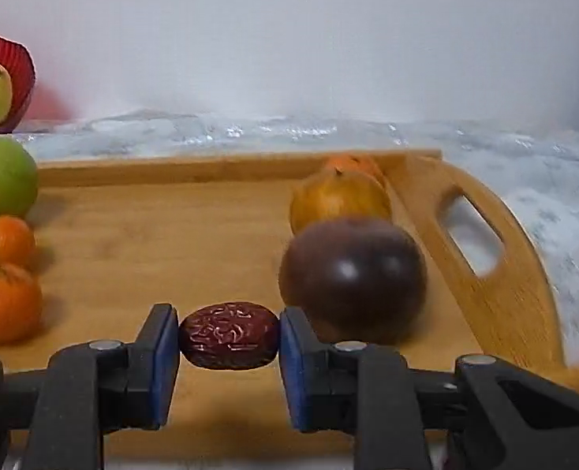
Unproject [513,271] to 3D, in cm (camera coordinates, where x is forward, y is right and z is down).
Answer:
(26.0, 10.4, 1.8)

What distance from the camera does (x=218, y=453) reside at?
0.198 m

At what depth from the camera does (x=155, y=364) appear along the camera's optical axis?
0.107 meters

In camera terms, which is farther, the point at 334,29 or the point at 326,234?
the point at 334,29

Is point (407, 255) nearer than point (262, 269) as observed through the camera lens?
Yes

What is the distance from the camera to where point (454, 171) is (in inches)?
13.79

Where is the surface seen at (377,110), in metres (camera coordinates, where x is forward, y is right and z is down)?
(0.716, 0.111, -0.153)

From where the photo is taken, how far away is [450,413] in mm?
93

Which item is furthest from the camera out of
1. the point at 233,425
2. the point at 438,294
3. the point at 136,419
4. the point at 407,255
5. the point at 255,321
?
the point at 438,294

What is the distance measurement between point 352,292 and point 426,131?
0.378 m

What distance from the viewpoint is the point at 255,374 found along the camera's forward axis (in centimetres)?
23.6

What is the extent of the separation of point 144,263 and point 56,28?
494mm

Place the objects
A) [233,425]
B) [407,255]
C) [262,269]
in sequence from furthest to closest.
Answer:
[262,269]
[407,255]
[233,425]

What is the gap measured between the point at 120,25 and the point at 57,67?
0.103m

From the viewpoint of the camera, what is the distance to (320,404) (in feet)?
0.333

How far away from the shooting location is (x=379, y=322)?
234 millimetres

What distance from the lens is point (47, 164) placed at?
1.328 feet

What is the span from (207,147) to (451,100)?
346mm

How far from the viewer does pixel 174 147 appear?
525mm

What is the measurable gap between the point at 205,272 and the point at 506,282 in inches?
6.01

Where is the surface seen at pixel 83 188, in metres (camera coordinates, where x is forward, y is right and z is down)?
(0.407, -0.149, -0.033)

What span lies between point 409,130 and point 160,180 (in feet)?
0.893

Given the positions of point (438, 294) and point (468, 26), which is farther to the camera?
point (468, 26)
